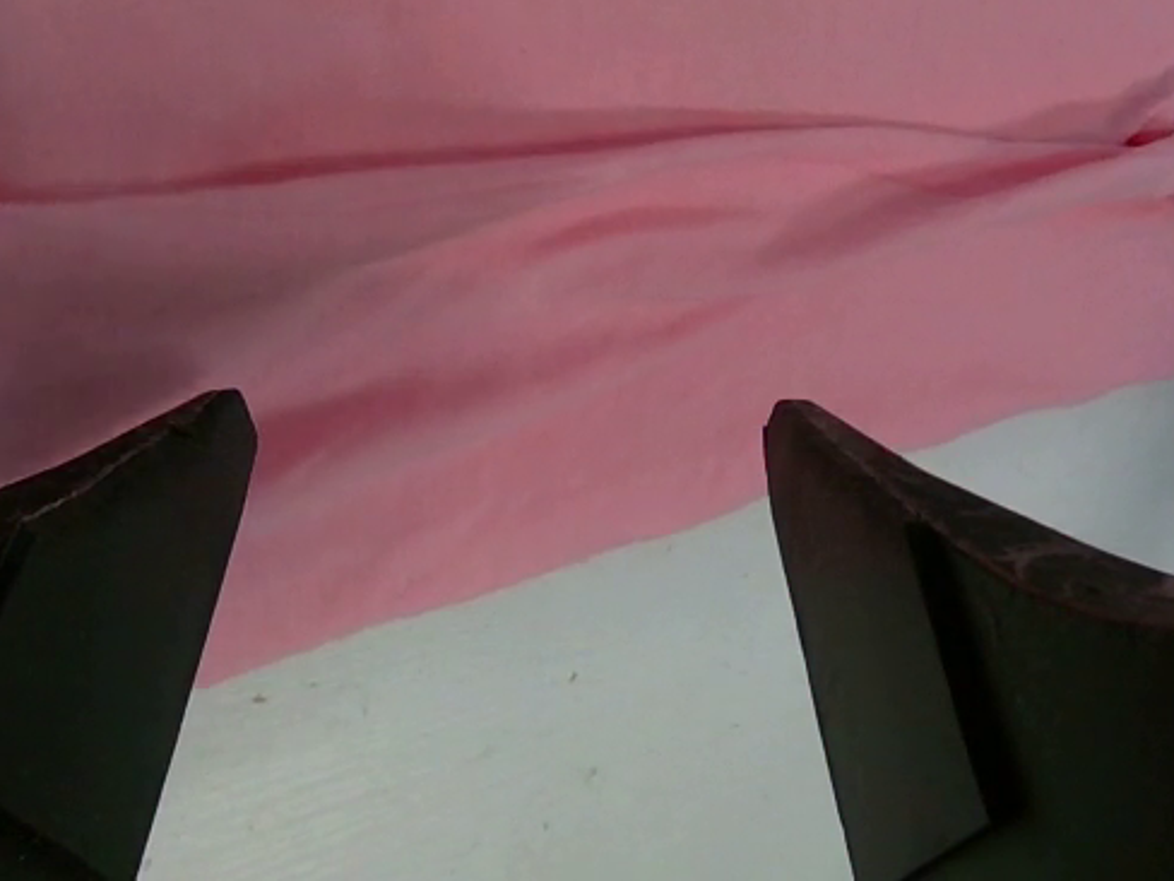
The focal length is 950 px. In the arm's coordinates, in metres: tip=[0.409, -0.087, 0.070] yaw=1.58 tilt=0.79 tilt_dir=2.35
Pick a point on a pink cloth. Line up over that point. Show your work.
Pink cloth: pixel (516, 99)
Going straight down, the gripper lands at: (366, 325)
Error right in the image ≈ 0.034 m
Error up in the image ≈ 0.041 m
Image right, in the arm's axes = (cos(yaw), sin(yaw)) = (cos(1.58), sin(1.58)) = (-0.009, 1.000)
Image up, in the arm's axes = (-sin(yaw), cos(yaw)) = (-1.000, -0.009)
Move = error right · image right + error up · image up = 0.034 · (-0.009, 1.000) + 0.041 · (-1.000, -0.009) = (-0.041, 0.034) m
Target = tip + move = (0.409, -0.087) + (-0.041, 0.034) = (0.368, -0.053) m
Distance to move = √((-0.041)² + 0.034²) = 0.053 m
Lined up to begin with (within 0.02 m)? 0.053 ≥ 0.02, so no
